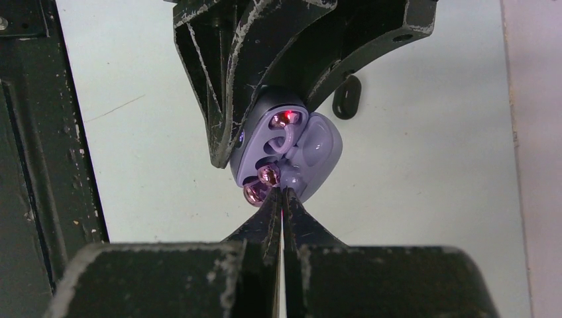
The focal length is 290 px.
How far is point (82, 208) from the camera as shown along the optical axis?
33.3 centimetres

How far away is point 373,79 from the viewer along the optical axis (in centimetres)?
44.7

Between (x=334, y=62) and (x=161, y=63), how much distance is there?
299 millimetres

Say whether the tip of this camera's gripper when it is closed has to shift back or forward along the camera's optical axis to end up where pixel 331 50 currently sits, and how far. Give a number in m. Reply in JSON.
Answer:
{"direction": "back", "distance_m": 0.021}

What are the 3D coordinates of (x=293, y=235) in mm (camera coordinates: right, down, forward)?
(3, 22, 84)

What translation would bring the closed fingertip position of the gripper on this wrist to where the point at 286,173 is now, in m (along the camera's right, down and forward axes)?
(0.002, -0.010, 0.001)

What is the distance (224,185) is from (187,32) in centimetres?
26.8

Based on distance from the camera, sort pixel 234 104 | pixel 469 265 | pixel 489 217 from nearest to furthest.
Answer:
1. pixel 469 265
2. pixel 234 104
3. pixel 489 217

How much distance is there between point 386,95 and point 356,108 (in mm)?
72

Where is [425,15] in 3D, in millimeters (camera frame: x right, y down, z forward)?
(53, -54, 105)

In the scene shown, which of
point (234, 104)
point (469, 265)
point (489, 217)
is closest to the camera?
point (469, 265)

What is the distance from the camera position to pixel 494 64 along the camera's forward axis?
529 millimetres

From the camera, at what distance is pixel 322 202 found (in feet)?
1.408

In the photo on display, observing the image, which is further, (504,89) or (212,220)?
(504,89)

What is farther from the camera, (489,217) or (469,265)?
(489,217)

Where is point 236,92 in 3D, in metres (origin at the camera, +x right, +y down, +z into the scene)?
(-0.020, -0.029, 0.123)

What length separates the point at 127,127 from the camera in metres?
0.348

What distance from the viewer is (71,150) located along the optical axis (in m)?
0.328

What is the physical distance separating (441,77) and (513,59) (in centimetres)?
18.7

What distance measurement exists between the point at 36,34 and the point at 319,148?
1.179 ft

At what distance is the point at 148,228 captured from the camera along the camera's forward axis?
35.8 cm

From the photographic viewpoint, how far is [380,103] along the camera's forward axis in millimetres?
453

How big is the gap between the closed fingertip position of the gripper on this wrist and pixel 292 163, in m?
0.016

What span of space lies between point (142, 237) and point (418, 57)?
0.498 m

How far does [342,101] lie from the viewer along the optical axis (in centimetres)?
40.9

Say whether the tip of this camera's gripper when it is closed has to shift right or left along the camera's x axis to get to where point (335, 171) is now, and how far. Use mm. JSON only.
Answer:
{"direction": "right", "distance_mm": 79}
